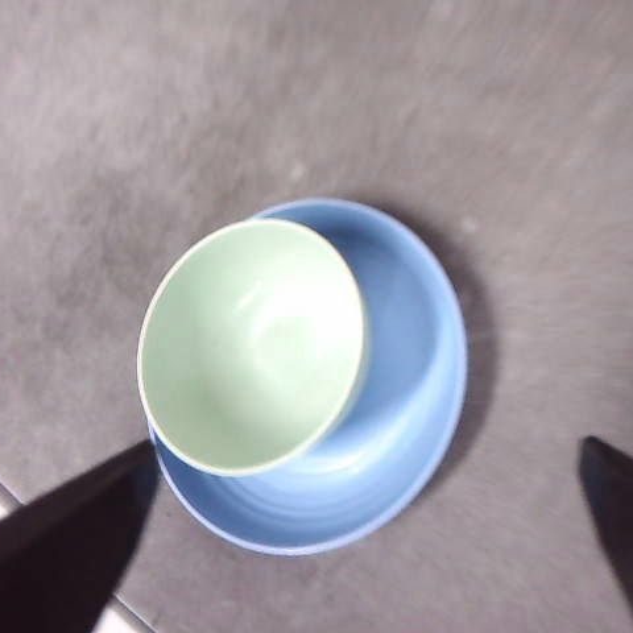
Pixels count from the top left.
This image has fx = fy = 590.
Q1. From this vantage point, how far off is the green bowl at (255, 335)?
A1. 36.0 centimetres

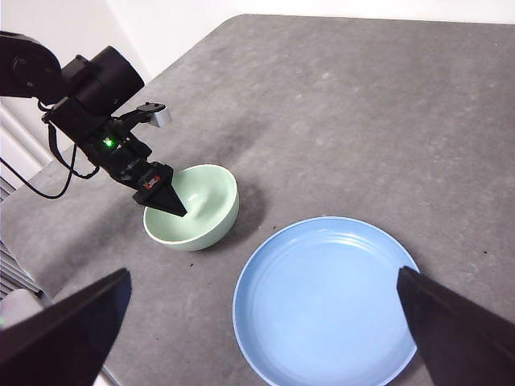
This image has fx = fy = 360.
Q2. From this vantage point, how far off is the green bowl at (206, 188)?
A2. 54.2 centimetres

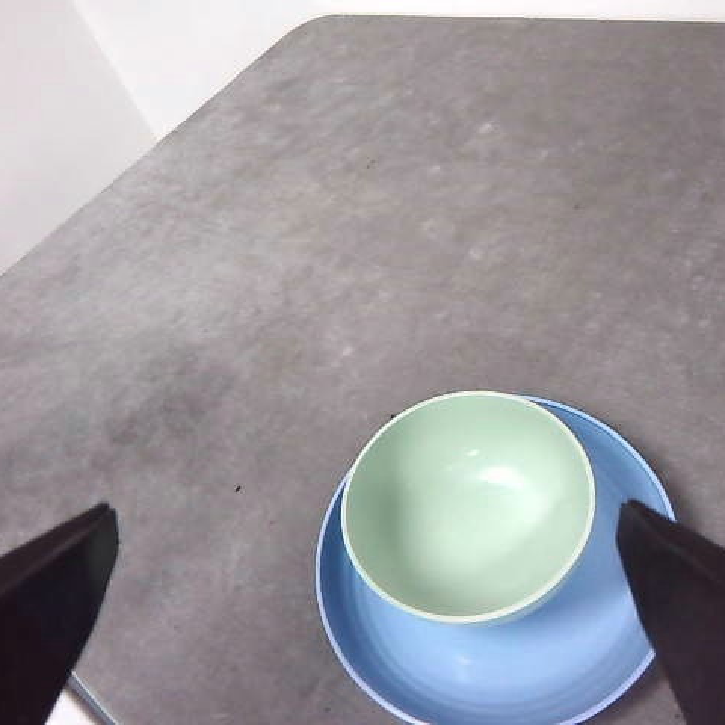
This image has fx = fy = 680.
Q3. From this vantage point, how far off is the blue plate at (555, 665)?
A3. 34.7 centimetres

